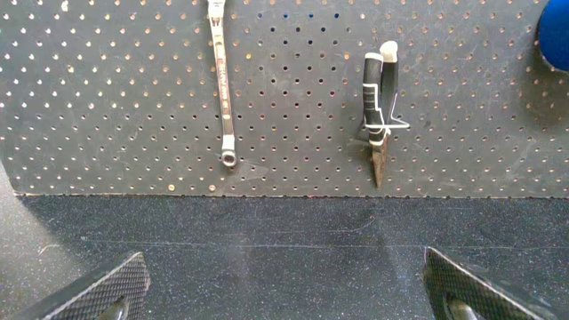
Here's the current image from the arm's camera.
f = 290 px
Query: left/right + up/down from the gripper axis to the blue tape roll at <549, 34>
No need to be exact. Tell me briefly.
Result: You'd move 25 cm right and 6 cm up.
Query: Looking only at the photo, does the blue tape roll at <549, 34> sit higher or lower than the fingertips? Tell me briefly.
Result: The blue tape roll at <549, 34> is higher in the photo.
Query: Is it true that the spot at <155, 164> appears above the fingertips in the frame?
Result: Yes.
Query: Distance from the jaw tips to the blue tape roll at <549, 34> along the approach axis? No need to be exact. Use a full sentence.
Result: The gripper's remaining advance to be level with the blue tape roll at <549, 34> is 25 cm.
